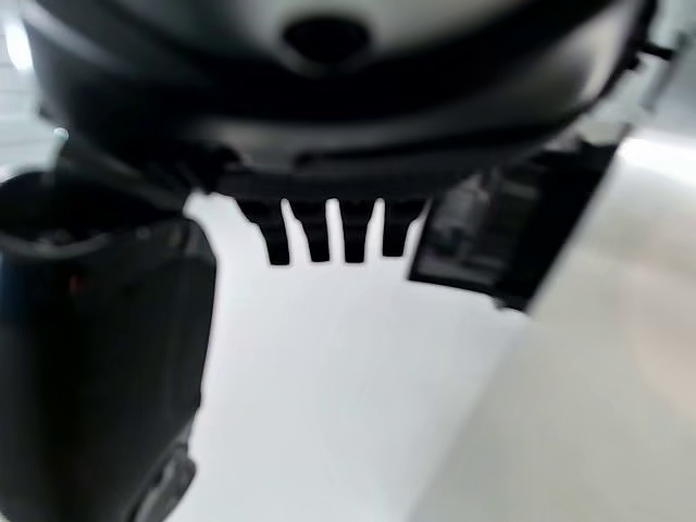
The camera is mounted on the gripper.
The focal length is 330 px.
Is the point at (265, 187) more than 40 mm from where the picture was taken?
yes

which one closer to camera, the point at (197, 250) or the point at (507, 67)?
the point at (507, 67)

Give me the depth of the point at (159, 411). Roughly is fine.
about 71 mm

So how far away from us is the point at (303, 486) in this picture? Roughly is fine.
about 674 mm

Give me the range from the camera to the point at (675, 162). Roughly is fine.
about 231 mm

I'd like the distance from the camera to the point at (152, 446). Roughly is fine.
about 72 mm

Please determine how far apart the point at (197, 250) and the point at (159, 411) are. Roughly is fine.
about 36 mm

